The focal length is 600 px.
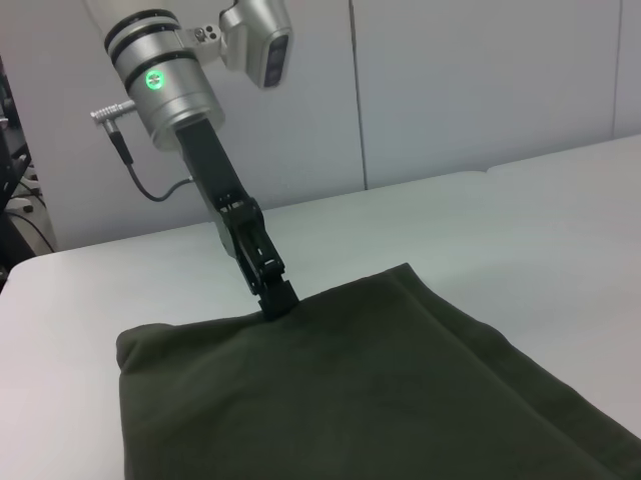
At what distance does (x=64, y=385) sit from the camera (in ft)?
1.469

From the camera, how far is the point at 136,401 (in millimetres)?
410

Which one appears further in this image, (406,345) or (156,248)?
(156,248)

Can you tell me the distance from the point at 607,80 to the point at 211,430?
2.533 feet

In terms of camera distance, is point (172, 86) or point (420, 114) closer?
point (172, 86)

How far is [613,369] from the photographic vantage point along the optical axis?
0.385 metres

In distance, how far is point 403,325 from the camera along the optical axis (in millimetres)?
455

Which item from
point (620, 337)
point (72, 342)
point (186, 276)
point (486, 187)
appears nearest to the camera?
point (620, 337)

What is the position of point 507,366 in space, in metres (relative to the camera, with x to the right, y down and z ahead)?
(0.118, 0.081, 0.397)

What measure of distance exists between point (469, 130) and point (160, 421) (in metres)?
0.611

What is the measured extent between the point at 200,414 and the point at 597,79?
75.2 centimetres

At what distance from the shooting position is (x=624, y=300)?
1.518 ft

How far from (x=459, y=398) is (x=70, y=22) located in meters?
0.569

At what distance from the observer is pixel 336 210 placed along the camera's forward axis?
745 mm

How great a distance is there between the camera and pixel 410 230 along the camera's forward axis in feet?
2.150

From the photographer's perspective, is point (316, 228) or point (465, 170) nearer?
point (316, 228)

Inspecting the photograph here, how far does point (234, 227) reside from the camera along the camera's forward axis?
45.0 cm

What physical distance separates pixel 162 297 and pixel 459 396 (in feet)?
1.013

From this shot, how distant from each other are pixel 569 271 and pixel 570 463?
237 millimetres

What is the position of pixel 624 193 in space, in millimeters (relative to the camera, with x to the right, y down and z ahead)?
(330, -54, 678)

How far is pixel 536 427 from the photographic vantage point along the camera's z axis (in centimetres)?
34.1

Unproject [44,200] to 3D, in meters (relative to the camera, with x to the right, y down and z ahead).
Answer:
(-0.333, -0.049, 0.724)

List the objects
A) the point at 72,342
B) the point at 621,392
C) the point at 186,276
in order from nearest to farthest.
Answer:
the point at 621,392 < the point at 72,342 < the point at 186,276
